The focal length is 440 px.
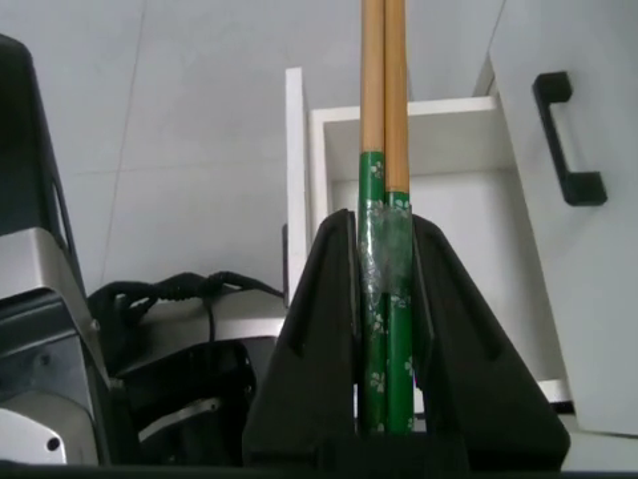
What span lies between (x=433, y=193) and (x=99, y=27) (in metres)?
1.25

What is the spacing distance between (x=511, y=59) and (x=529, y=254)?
10.44 inches

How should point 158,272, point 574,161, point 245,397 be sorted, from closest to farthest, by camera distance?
point 574,161 < point 245,397 < point 158,272

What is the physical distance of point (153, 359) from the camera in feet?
2.35

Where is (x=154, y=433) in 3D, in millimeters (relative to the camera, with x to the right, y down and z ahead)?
(-256, 304, 695)

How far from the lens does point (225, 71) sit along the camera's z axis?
1197 mm

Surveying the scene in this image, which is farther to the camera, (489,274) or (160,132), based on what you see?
(160,132)

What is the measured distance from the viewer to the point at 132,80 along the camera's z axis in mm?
1241

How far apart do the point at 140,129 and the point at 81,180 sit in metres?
0.20

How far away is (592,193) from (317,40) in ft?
3.50

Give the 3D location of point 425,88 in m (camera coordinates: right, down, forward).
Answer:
(0.180, -0.253, 0.713)

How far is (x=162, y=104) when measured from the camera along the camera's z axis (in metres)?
1.19

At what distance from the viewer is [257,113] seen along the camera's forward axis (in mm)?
1132

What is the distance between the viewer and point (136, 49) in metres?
1.28

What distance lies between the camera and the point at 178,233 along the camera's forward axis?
1.05 meters

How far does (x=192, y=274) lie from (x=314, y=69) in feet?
2.20

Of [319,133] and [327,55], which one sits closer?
[319,133]

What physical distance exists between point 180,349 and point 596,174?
0.65 meters

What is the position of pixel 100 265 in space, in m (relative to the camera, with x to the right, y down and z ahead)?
(-0.518, 0.061, 1.061)

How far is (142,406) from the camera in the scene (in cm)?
69.8

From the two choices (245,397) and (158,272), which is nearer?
(245,397)

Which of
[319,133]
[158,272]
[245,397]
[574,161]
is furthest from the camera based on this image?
[158,272]

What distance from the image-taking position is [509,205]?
0.57 meters
